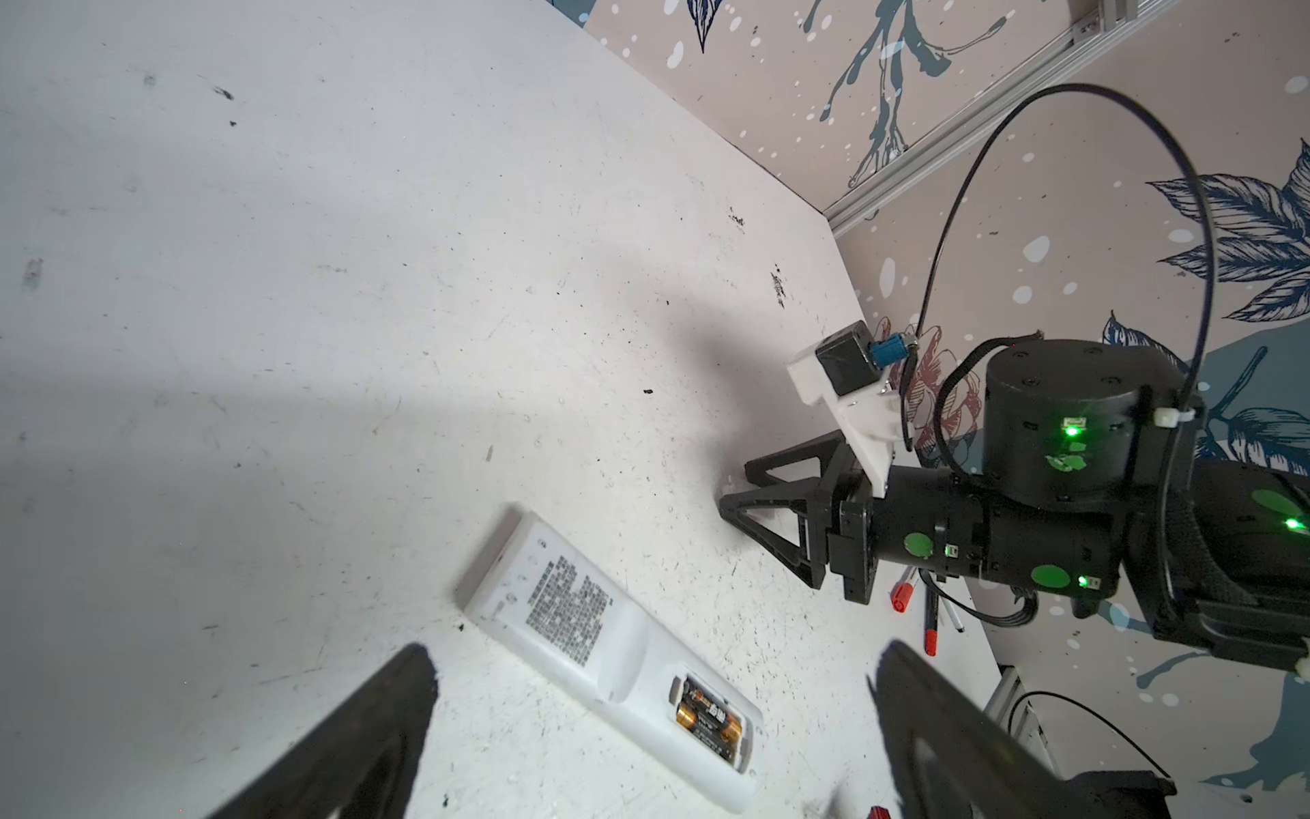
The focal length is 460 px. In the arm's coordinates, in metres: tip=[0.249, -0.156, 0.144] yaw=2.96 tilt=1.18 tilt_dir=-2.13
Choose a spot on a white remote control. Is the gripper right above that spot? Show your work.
White remote control: at (543, 604)
Going straight down, the gripper lands at: (418, 691)
Offset right in the image ≈ 0.038 m
Offset up in the image ≈ 0.030 m
Image right, in the arm's axes = (cos(yaw), sin(yaw)) = (cos(2.96), sin(2.96)) = (-0.984, 0.181)
Image up, in the arm's axes = (-sin(yaw), cos(yaw)) = (-0.181, -0.984)
Move = offset right × image right + offset up × image up = 0.038 × (-0.984, 0.181) + 0.030 × (-0.181, -0.984) = (-0.043, -0.023) m
New position = tip + move = (0.249, -0.156) + (-0.043, -0.023) = (0.206, -0.179) m
Distance to move = √((-0.043)² + (-0.023)²) = 0.049 m
Lined up (within 0.02 m)? 0.049 ≥ 0.02, so no
